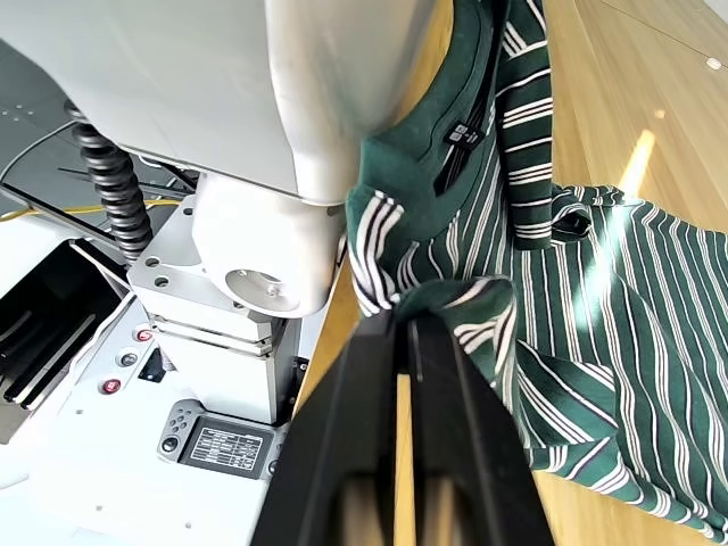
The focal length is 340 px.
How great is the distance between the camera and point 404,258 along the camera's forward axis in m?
0.129

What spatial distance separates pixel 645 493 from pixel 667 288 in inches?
7.63

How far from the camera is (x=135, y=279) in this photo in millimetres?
263

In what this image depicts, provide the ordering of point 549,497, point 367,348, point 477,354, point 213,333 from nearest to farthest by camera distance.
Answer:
point 367,348, point 477,354, point 549,497, point 213,333

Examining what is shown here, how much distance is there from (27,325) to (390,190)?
91.2 centimetres

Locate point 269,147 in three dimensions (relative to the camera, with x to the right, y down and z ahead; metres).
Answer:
(-0.037, -0.051, 0.123)

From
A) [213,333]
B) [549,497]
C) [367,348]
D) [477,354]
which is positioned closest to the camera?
[367,348]

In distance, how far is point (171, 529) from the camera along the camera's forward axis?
51.1cm

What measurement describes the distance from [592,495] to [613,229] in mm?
245

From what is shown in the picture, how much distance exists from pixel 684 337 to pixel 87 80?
15.81 inches

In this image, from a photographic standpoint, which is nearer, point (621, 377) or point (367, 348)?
point (367, 348)

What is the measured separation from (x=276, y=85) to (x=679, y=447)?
306mm

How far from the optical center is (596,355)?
0.243 metres

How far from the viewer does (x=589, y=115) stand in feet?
1.421

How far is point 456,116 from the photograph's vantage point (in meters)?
0.152

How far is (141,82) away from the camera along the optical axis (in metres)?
0.111

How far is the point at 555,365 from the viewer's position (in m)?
0.229

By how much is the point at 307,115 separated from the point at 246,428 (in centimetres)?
59.5

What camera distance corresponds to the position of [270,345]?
1.035 feet

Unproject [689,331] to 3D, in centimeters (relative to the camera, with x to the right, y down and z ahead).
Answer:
(26.3, 3.3, 28.6)

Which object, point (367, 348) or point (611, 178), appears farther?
point (611, 178)

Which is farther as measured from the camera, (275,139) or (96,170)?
(96,170)

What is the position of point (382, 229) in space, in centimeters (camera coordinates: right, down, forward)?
(0.3, -2.1, 11.4)
